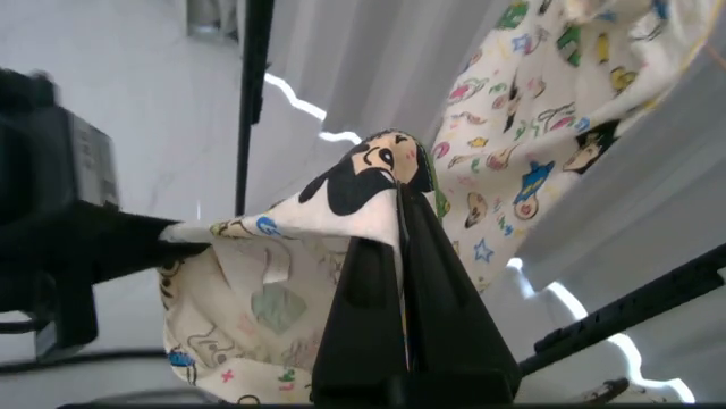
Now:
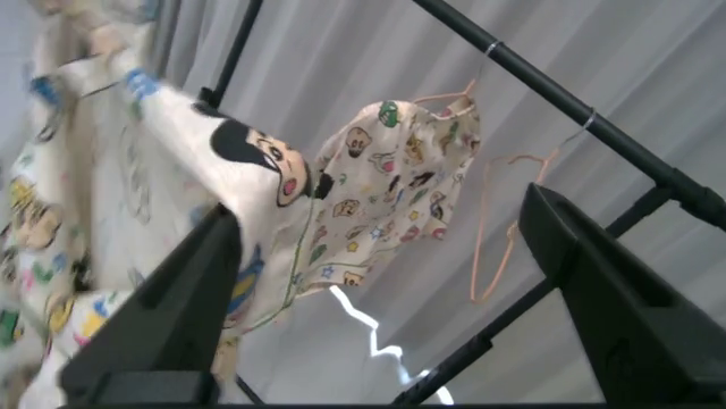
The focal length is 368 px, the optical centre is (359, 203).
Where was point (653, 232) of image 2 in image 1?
out of view
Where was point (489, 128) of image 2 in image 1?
out of view
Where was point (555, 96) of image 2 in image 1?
out of view
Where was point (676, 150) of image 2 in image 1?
out of view
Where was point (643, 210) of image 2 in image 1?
out of view
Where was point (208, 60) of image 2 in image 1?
out of view
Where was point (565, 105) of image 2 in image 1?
out of view
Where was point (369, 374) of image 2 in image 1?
[488, 289]
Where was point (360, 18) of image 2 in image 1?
out of view
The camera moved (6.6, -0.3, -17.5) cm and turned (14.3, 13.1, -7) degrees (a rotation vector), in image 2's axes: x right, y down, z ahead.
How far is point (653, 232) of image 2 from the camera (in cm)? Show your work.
Same point in image 1: out of view, so can't triangulate
Estimated depth ≈ 102.6 cm
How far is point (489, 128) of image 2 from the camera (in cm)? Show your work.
Same point in image 1: out of view, so can't triangulate
Estimated depth ≈ 112.1 cm
